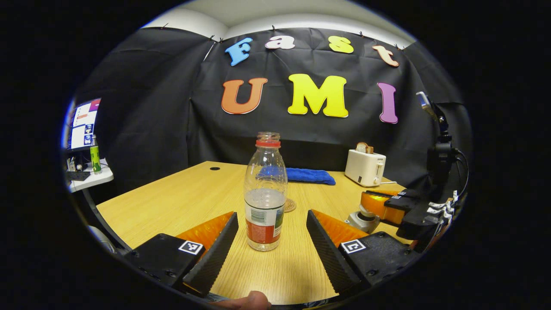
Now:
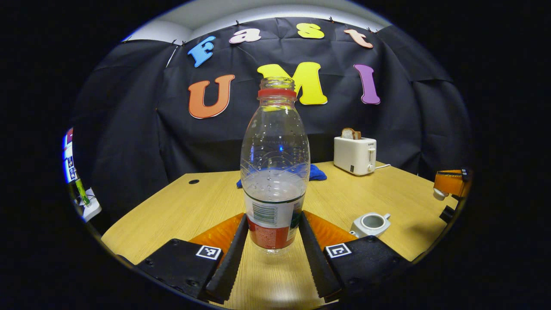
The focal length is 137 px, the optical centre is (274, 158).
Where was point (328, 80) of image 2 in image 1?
[352, 95]
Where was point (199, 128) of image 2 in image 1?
[228, 121]
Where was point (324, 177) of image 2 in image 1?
[333, 183]
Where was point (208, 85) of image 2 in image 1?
[242, 84]
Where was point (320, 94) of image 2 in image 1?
[342, 108]
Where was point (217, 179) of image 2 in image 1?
[237, 170]
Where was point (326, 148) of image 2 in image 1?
[340, 158]
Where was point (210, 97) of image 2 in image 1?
[243, 95]
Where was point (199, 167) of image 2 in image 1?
[221, 157]
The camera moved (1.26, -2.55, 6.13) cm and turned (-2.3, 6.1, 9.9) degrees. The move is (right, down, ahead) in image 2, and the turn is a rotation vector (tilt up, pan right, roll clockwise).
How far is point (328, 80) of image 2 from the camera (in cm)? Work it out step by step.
Match in image 1: (352, 95)
Lens distortion: too large to triangulate
Depth by eye ≈ 62.5 cm
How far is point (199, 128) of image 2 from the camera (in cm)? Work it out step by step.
Match in image 1: (228, 121)
Lens distortion: too large to triangulate
Depth by eye ≈ 64.6 cm
